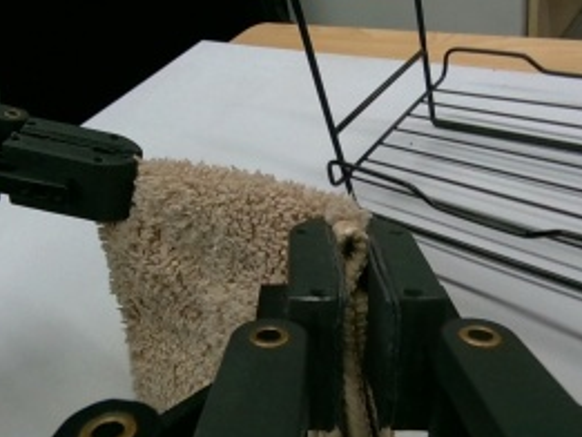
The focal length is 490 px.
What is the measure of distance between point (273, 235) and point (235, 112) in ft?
1.271

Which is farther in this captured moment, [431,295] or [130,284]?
[130,284]

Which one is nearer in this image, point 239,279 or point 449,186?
point 239,279

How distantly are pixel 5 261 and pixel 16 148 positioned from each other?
1.014ft

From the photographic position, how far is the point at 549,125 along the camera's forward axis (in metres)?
0.335

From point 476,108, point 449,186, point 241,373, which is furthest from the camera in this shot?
point 476,108

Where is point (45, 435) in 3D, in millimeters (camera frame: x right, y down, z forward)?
(-137, 122, 271)

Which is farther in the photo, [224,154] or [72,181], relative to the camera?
[224,154]

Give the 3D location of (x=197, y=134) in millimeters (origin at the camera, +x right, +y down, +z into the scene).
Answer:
(-91, -82, 478)

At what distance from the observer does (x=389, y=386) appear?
3.05 inches

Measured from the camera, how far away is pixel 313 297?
75 mm

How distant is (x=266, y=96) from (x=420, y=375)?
44.5 centimetres

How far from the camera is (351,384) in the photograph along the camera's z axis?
0.090 meters

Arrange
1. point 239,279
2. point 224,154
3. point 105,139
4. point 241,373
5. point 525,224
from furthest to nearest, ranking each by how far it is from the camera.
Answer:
point 224,154 > point 525,224 > point 105,139 > point 239,279 > point 241,373

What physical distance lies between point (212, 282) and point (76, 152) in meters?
0.061

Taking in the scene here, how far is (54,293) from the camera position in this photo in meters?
0.362

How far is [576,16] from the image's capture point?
1615 mm

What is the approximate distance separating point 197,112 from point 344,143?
0.637 ft

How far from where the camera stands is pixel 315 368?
7.5 centimetres

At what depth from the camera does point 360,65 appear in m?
0.483

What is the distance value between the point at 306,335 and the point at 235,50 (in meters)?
0.594

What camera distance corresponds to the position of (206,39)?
5.375 feet

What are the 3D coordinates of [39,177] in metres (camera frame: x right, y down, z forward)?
(-0.080, -0.013, 0.156)
